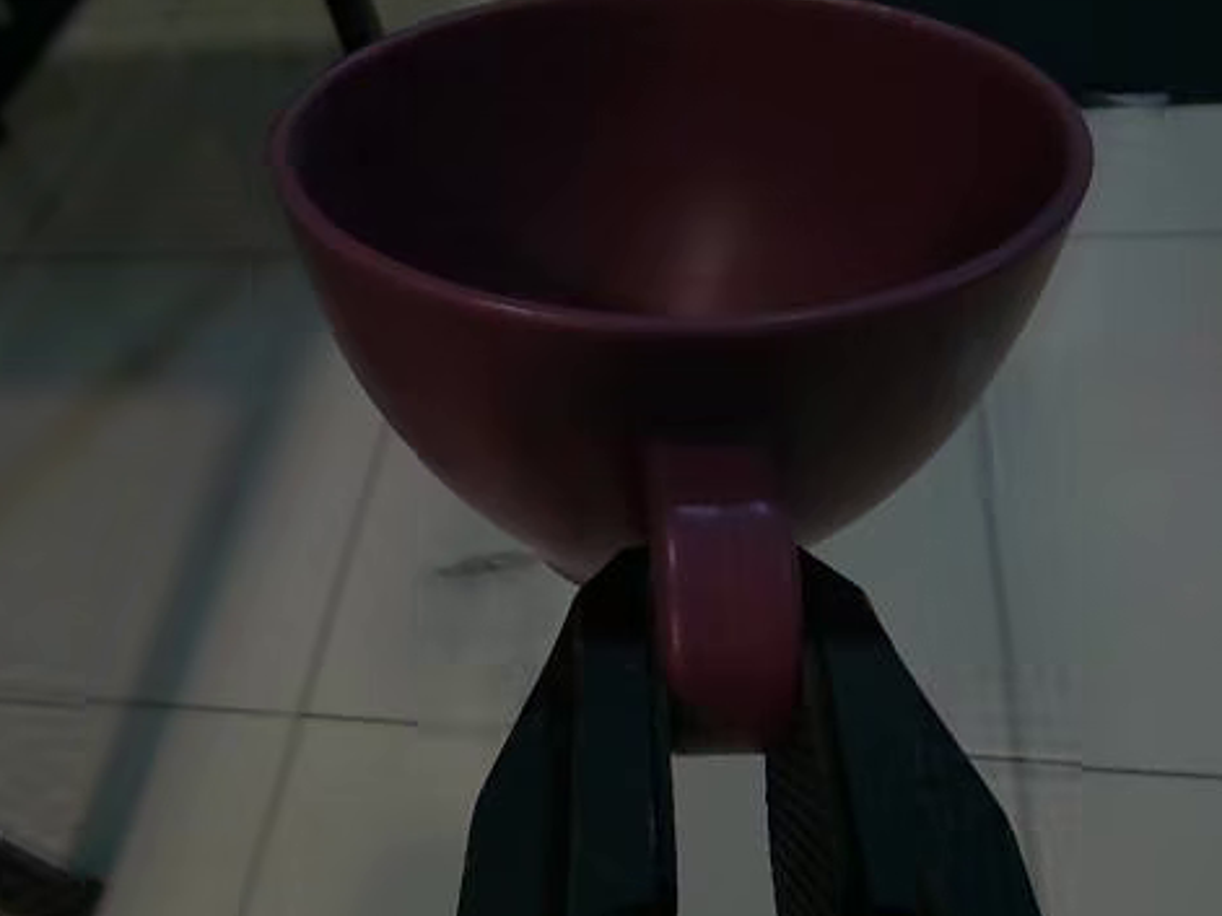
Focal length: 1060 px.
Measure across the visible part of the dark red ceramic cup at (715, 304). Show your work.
Actual size ≈ 9.1 cm
Edges: (327, 76), (942, 438)
Size in pixels = sqrt((942 - 327)^2 + (438 - 76)^2) = 714 px
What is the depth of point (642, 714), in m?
0.076
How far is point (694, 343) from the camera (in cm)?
8.8
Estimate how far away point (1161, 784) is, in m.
0.714
